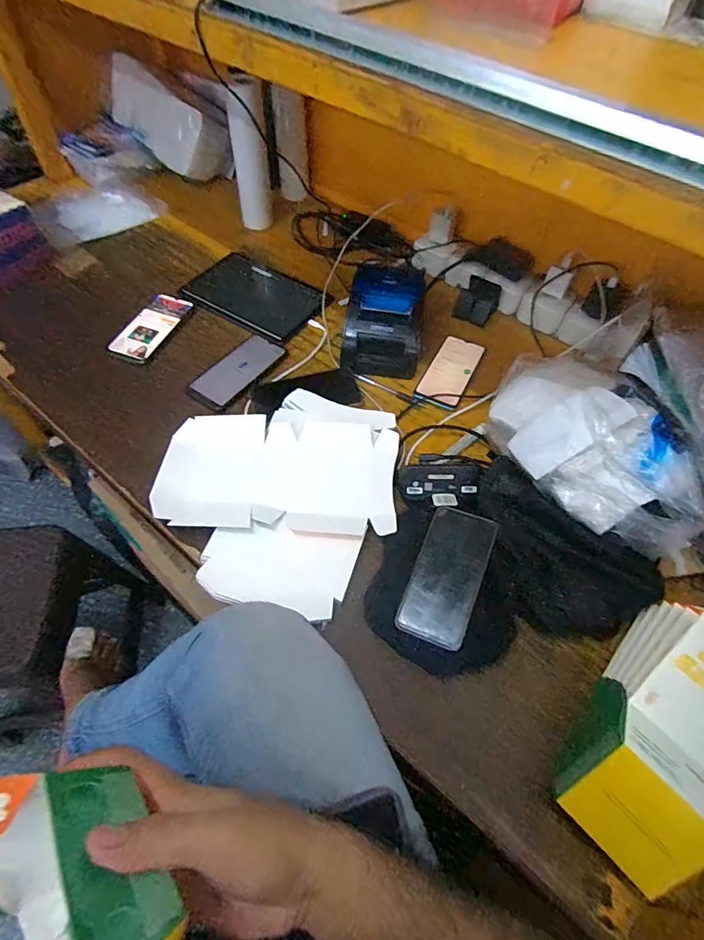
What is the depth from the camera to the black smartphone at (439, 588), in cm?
55.4
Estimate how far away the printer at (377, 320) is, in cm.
77.7
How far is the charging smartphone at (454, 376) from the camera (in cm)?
79.1
